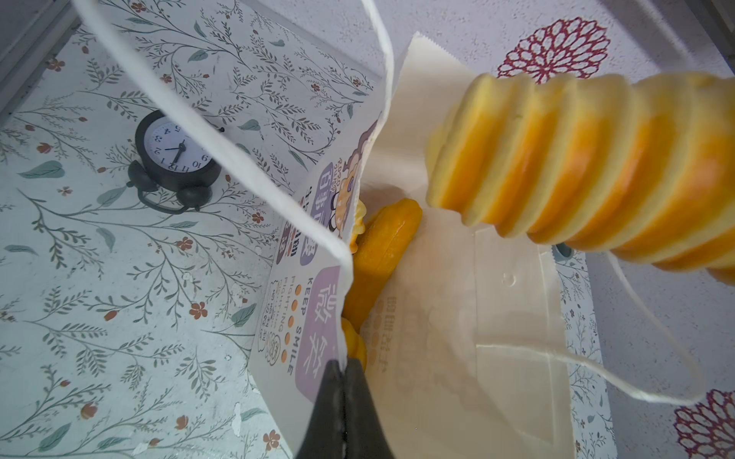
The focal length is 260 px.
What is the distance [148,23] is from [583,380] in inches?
39.94

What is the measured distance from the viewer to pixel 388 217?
24.8cm

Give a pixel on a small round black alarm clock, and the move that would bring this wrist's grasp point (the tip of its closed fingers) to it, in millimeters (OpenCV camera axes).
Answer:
[177, 159], offset (-197, -126, 208)

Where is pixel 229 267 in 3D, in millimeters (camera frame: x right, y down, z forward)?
(-147, 47, 324)

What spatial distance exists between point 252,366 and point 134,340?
0.126 metres

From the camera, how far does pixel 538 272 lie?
158mm

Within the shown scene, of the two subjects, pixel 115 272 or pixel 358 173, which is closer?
pixel 358 173

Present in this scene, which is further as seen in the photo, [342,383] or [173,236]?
[173,236]

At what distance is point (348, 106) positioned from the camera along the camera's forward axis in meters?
0.474

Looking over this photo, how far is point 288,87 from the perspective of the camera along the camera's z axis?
42.8 cm

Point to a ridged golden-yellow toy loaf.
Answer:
(576, 166)

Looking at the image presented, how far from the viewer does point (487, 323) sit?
6.75 inches

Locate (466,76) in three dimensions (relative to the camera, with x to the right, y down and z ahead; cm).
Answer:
(7.2, -8.4, 15.3)

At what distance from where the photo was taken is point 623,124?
10.4 cm

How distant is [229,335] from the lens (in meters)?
0.306

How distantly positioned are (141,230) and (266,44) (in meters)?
0.337

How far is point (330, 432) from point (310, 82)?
48.7cm

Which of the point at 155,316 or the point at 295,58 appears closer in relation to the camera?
the point at 155,316

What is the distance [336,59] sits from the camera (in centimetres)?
49.0
